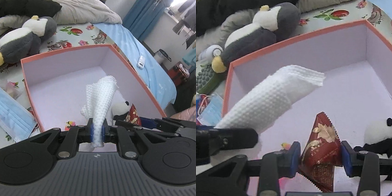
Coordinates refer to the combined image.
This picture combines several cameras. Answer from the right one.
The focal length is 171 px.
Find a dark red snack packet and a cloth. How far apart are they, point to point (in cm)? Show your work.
Dark red snack packet: at (322, 146), depth ~ 13.4 cm
Cloth: at (272, 100), depth ~ 16.3 cm
Offset in the image plane ~ 6.1 cm
Depth offset = 16.3 - 13.4 = 2.9 cm
Distance = sqrt(offset in the image plane**2 + depth offset**2) = sqrt(6.1**2 + 2.9**2) = 6.8 cm
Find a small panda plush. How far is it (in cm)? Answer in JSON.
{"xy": [382, 135], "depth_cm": 23.8}
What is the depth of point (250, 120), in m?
0.151
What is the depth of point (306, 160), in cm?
13.2
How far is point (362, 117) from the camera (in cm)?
32.5
